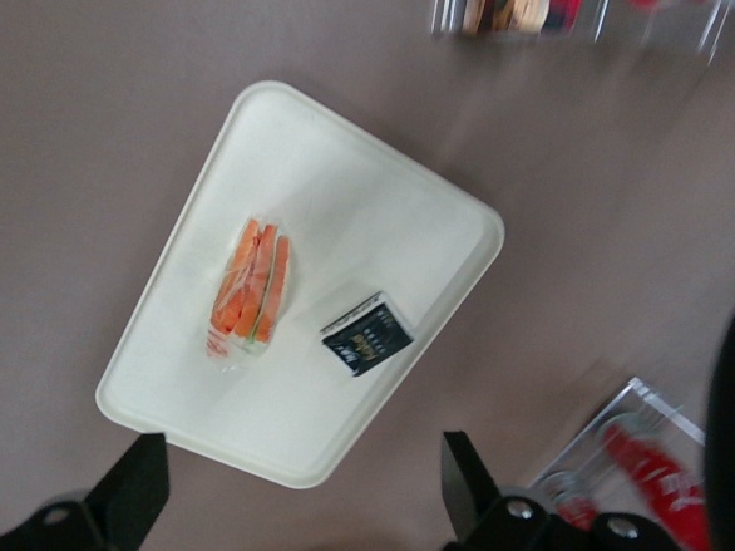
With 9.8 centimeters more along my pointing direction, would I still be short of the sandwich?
yep
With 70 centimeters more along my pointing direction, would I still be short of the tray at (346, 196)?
nope
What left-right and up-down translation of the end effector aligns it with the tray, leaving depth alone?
right: 1.5 centimeters, then up: 8.4 centimeters
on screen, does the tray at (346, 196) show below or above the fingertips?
above
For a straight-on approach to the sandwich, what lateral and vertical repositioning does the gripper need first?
left: 6.0 centimeters, then up: 1.1 centimeters
